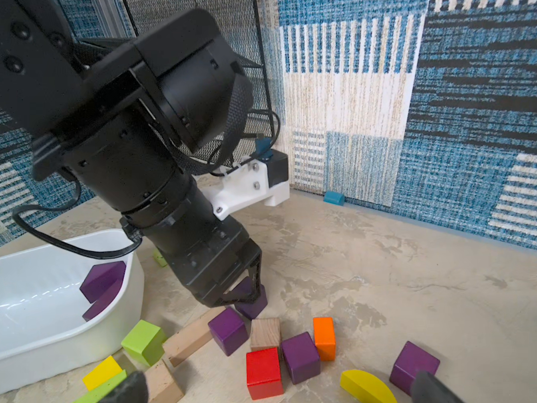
Imagine someone sliding the red cube near (x=262, y=362) over to the dark purple cube near (x=414, y=360). Right or left, in the image?
A. right B. left
Answer:
A
With the gripper fingers opening to 0.048 m, is the red cube near (x=262, y=362) too wide to fit between them?
A. No B. Yes
Answer:
A
